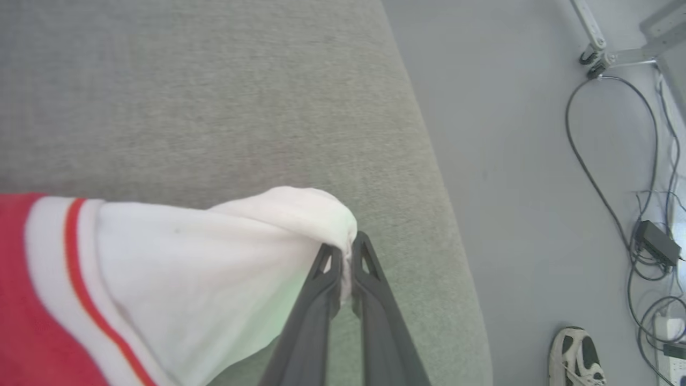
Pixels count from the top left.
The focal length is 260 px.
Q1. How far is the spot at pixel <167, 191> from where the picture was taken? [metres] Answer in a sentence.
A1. Relative to the camera, the spot at pixel <167, 191> sits at a depth of 0.131m.

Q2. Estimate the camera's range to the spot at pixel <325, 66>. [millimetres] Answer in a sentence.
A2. The spot at pixel <325, 66> has a depth from the camera of 180mm.

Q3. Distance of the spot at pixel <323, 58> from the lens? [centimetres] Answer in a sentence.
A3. The z-distance from the camera to the spot at pixel <323, 58> is 18.2cm.

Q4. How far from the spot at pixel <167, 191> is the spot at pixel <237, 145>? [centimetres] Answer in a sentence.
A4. From the spot at pixel <237, 145> to the spot at pixel <167, 191> it is 4.2cm.

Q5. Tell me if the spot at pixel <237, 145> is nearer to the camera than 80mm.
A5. no

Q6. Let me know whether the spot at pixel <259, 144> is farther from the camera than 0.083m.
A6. yes

